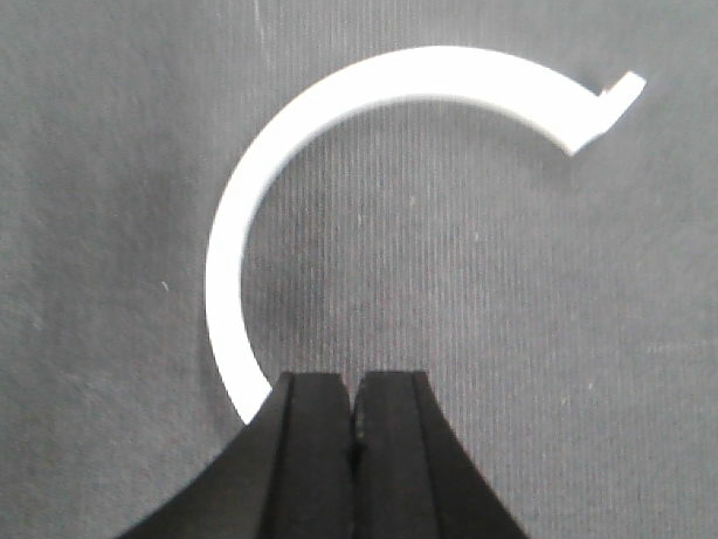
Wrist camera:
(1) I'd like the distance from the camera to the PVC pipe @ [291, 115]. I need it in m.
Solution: 0.207
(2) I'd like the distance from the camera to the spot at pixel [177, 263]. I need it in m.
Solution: 0.206
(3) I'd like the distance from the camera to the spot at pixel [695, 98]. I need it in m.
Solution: 0.237
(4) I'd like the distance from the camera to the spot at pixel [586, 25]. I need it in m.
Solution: 0.233
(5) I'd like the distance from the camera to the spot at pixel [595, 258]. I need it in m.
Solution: 0.225
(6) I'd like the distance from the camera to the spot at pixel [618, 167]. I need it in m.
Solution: 0.230
